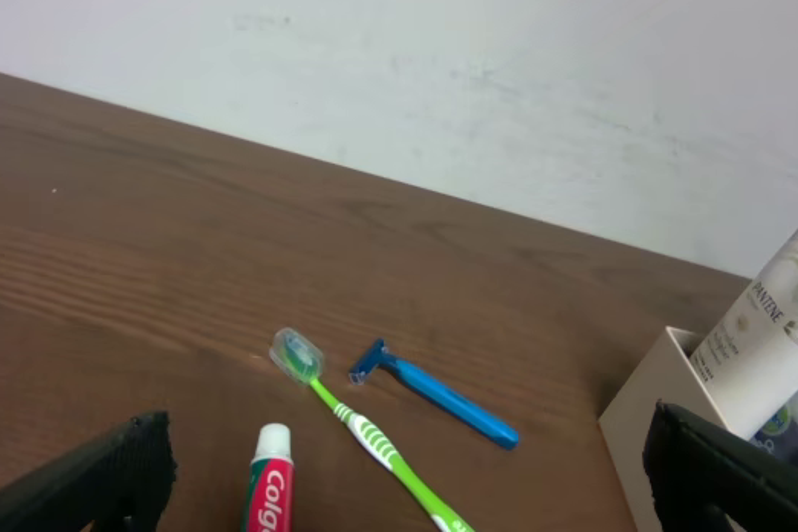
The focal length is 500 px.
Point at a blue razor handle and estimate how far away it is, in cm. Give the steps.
Location: (434, 392)
Edges: (382, 357), (516, 442)
Size in pixels = √((516 - 382)² + (442 - 357)²) = 159 px
Physical size ≈ 10.2 cm
Depth = focal length · physical size / size in pixels = 500 · 10.2 / 159 = 32.1 cm
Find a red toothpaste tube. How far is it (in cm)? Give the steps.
Location: (271, 465)
Edges: (250, 476), (293, 480)
Size in pixels = √((293 - 250)² + (480 - 476)²) = 43 px
Physical size ≈ 2.0 cm
Depth = focal length · physical size / size in pixels = 500 · 2.0 / 43 = 23.3 cm
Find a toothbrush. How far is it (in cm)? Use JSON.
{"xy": [295, 355], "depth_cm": 31.5}
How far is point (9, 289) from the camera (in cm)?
31.5
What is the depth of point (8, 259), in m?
0.336
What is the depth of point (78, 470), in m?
0.069
